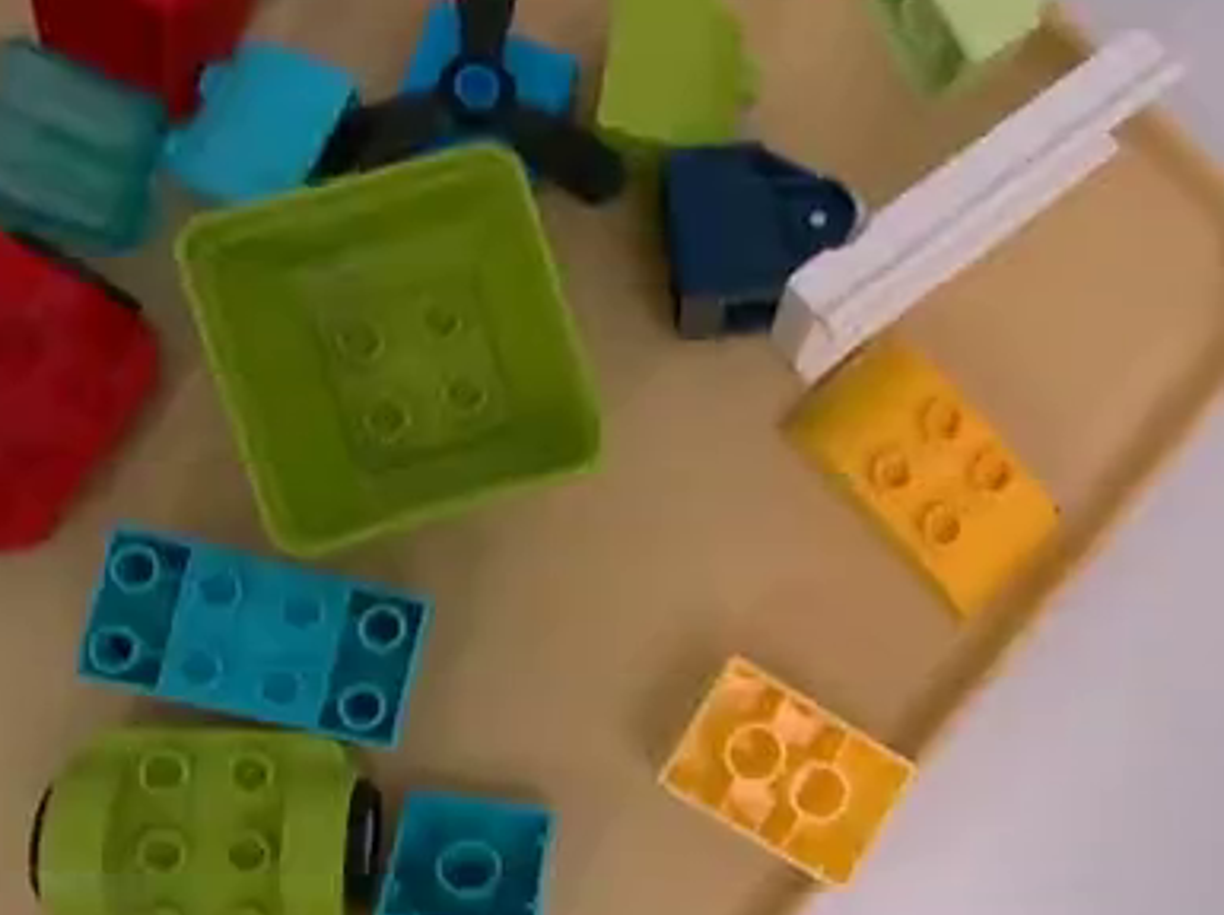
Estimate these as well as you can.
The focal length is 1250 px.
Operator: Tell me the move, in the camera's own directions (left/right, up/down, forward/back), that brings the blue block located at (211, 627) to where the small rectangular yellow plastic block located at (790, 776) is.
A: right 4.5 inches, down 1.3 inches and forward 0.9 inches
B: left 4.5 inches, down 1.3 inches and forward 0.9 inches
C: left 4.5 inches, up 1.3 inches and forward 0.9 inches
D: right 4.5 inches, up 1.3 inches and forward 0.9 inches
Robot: A
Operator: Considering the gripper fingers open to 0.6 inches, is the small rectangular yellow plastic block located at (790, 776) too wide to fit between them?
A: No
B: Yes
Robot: B
